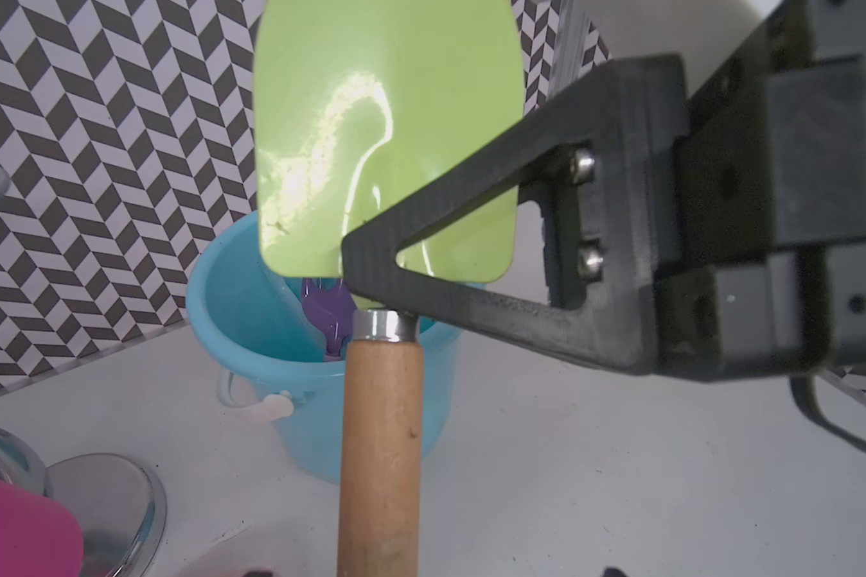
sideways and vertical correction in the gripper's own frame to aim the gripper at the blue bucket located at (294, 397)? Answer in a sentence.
The in-plane displacement from the gripper axis to the blue bucket located at (294, 397) amounts to 0.067 m to the left and 0.076 m down.

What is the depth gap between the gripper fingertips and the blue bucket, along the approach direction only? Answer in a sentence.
I'd say 0.165 m.

